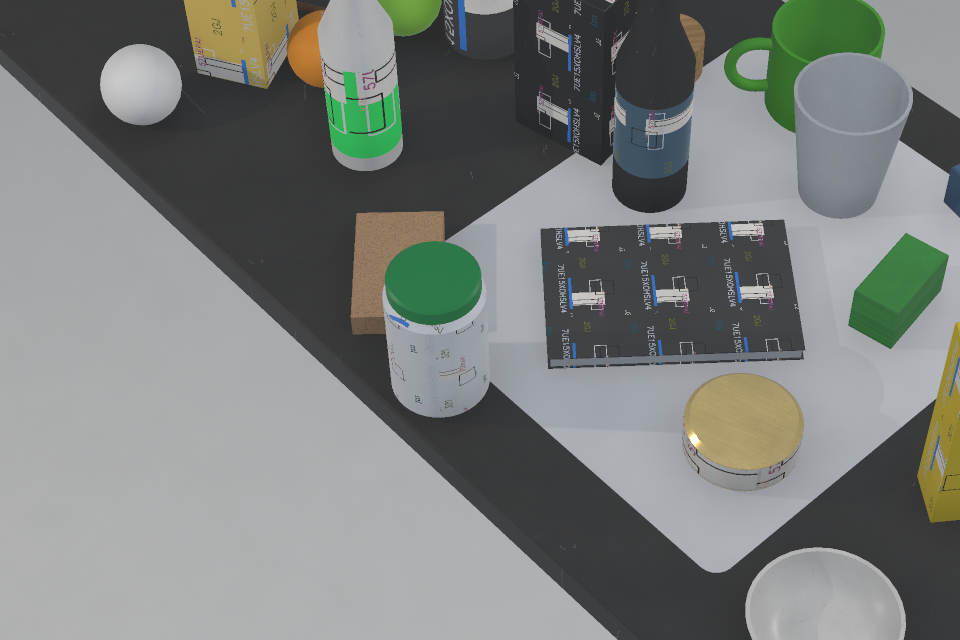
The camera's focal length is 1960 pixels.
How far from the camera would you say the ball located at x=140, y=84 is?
5.2 ft

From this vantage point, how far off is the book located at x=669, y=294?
4.9 ft

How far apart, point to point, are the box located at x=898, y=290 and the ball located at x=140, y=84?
2.1 ft

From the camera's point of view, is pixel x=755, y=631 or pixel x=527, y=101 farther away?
pixel x=527, y=101

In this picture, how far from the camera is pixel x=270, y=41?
5.4 ft

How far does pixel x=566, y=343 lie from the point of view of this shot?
4.8 ft

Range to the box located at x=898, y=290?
4.8 ft

